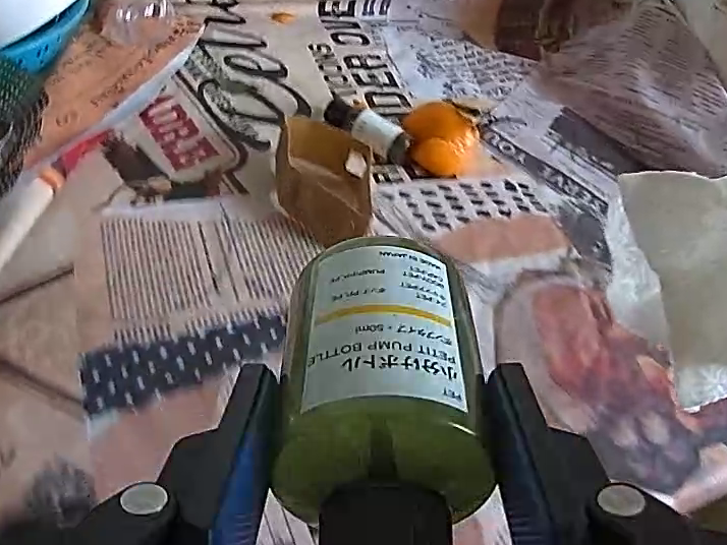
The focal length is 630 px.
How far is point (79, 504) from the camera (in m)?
0.251
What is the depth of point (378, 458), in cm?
9.7
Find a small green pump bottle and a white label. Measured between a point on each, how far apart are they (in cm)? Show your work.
Small green pump bottle: at (380, 458), depth ≈ 9.7 cm
White label: at (385, 324), depth ≈ 11.1 cm
Difference across the image ≈ 2.0 cm
Depth difference = 11.1 − 9.7 = 1.4 cm
Distance = √(difference across the image² + depth difference²) = √(2.0² + 1.4²) = 2.4 cm
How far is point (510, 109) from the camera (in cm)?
57.5
